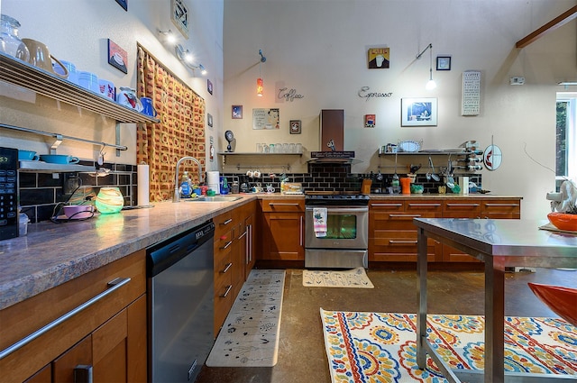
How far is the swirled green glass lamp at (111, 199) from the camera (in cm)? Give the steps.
Edge pixels: (94, 200), (124, 200)
True size: about 16.1 cm
Size in the image = 124 - 94 = 30 px
Focal length: about 250 px
Depth = focal length * true size / size in the image = 250 * 16.1 / 30 = 134.2 cm
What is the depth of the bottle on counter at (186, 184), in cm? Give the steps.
Edge pixels: (185, 171), (186, 197)
True size: about 25.2 cm
Size in the image = sqrt((186 - 185)^2 + (197 - 171)^2) = 26 px
Depth = focal length * true size / size in the image = 250 * 25.2 / 26 = 242.3 cm
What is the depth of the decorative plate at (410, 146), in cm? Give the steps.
Edge pixels: (397, 146), (421, 146)
True size: about 33.4 cm
Size in the image = 421 - 397 = 24 px
Depth = focal length * true size / size in the image = 250 * 33.4 / 24 = 347.9 cm
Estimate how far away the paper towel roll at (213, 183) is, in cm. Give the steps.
Edge pixels: (215, 170), (215, 194)
True size: about 27.8 cm
Size in the image = 194 - 170 = 24 px
Depth = focal length * true size / size in the image = 250 * 27.8 / 24 = 289.6 cm
